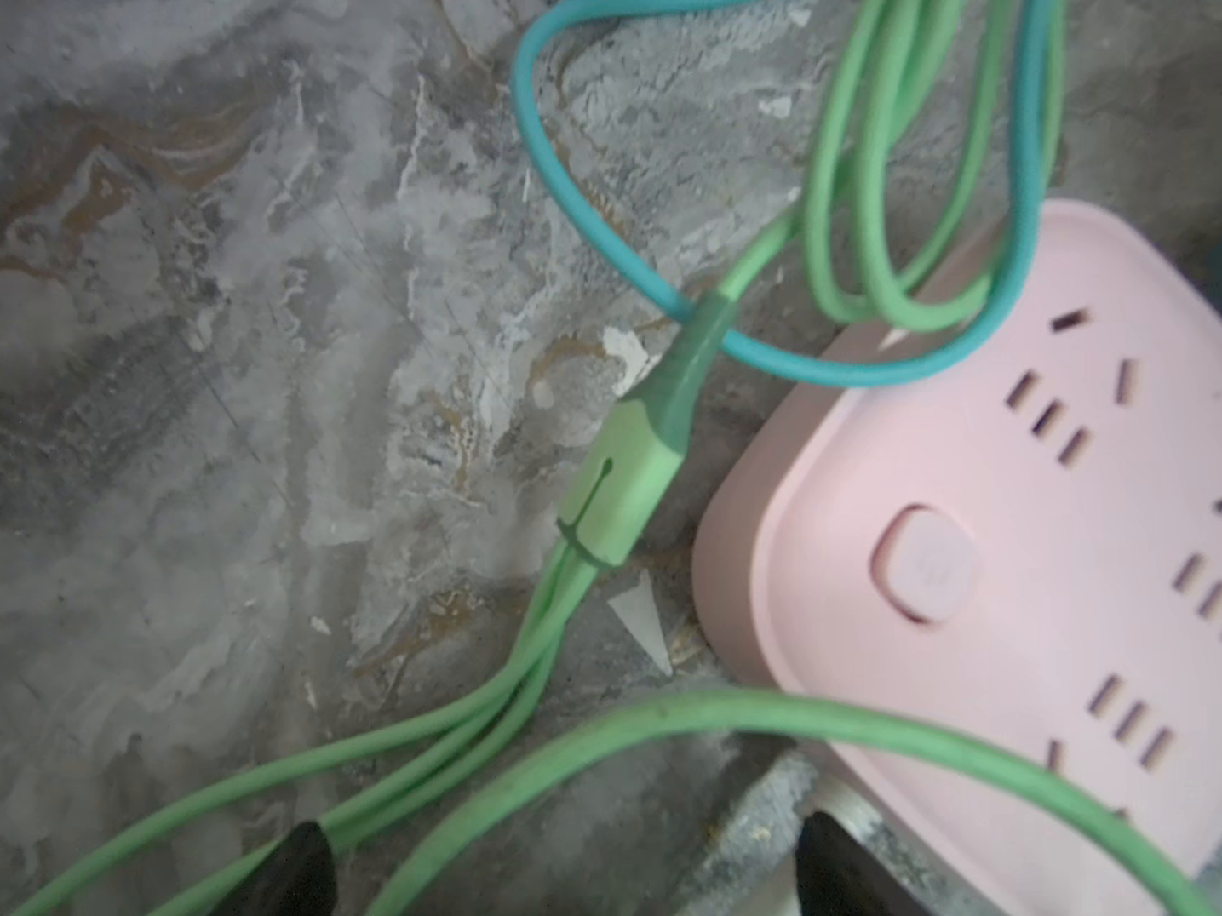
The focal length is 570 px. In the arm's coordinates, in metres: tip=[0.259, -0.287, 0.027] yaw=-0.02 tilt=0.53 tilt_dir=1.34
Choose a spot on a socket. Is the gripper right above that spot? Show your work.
Socket: pixel (1133, 552)
Spot straight below the gripper: (548, 803)
Gap right in the image ≈ 0.094 m
Gap up in the image ≈ 0.045 m
Image right, in the arm's axes = (cos(yaw), sin(yaw)) = (cos(-0.02), sin(-0.02)) = (1.000, -0.020)
Image up, in the arm's axes = (-sin(yaw), cos(yaw)) = (0.020, 1.000)
Move = gap right × image right + gap up × image up = 0.094 × (1.000, -0.020) + 0.045 × (0.020, 1.000) = (0.095, 0.043) m
New position = tip + move = (0.259, -0.287) + (0.095, 0.043) = (0.354, -0.244) m
Distance to move = √(0.095² + 0.043²) = 0.104 m
Lined up (within 0.02 m)? 0.104 ≥ 0.02, so no
